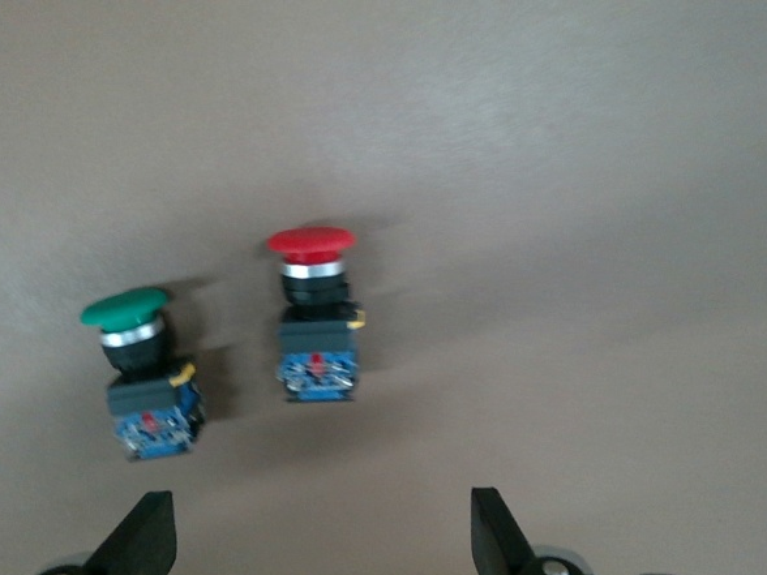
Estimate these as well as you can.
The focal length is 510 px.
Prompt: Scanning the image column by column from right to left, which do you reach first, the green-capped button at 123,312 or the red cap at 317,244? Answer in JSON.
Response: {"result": "the red cap"}

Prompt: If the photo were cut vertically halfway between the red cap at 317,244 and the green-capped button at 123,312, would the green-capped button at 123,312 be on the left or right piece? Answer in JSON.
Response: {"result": "left"}

